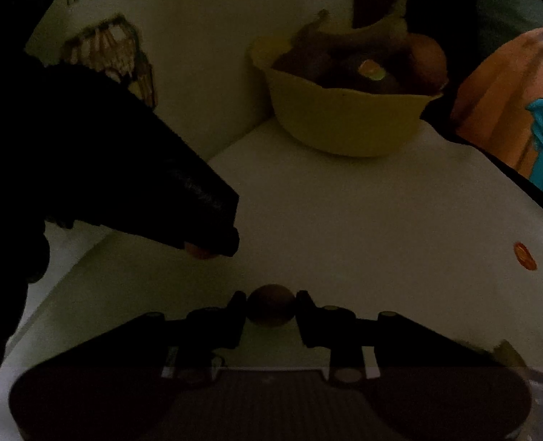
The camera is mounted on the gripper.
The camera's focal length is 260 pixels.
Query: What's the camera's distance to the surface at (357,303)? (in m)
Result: 0.178 m
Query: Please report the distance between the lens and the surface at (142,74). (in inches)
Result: 7.0 in
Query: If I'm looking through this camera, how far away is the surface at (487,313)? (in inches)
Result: 6.2 in
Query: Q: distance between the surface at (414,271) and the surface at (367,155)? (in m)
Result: 0.127 m
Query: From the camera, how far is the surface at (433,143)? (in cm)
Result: 30.1 cm
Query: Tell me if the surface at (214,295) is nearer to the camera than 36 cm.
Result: yep
